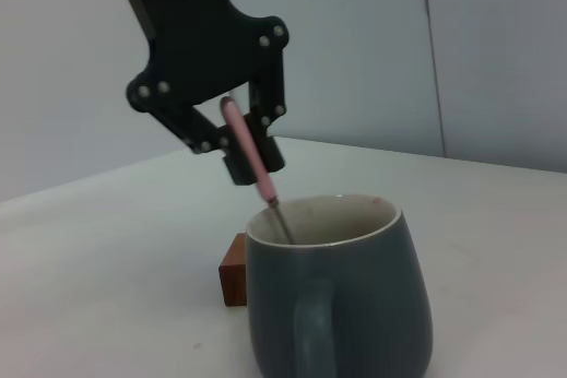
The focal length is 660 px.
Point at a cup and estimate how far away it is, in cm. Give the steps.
Position in the image: (338, 304)
Edges: (247, 286), (424, 286)
Apparent size = 424 - 247 = 177 px
Actual size ≈ 8.7 cm
Depth = focal length · actual size / apparent size = 660 · 8.7 / 177 = 32.4 cm
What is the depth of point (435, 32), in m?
0.741
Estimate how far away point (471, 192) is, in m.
0.619
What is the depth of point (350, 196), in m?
0.369
